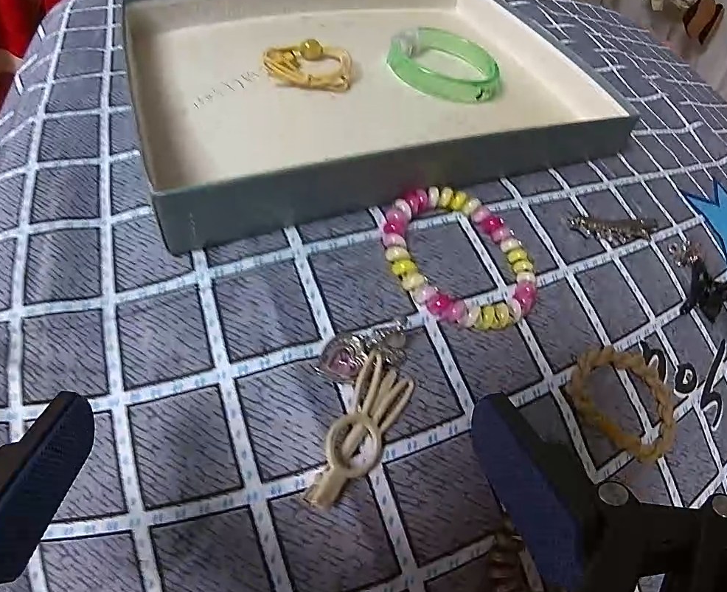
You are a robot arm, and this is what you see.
Q1. Looking at this photo, what's the depth of the point at [193, 64] (inches)? Number only.
A1. 9.4

Q2. What's the camera's distance to the point at [66, 586] (inches)? Number only.
A2. 3.9

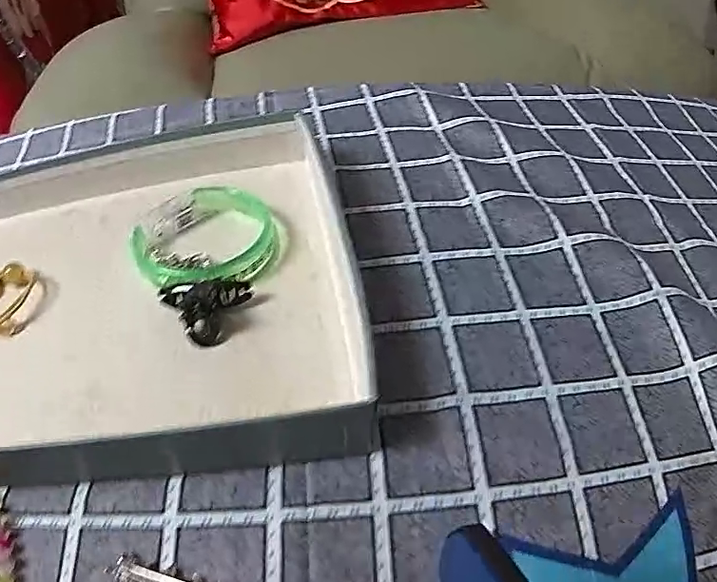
Q3. Looking at this photo, what's the depth of the point at [400, 505] (inches)? Number only.
A3. 8.0

Q4. What's the camera's distance to the point at [424, 180] (inches)? Number only.
A4. 13.5

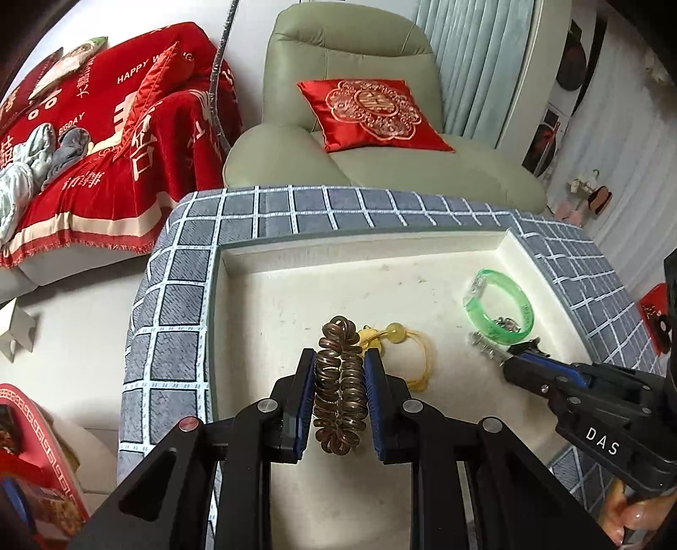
Q5. Looking at this photo, what's the depth of the point at [448, 100] (inches)? Number only.
A5. 35.8

Q6. What's the camera's distance to the point at [421, 265] (inches)? Number only.
A6. 8.9

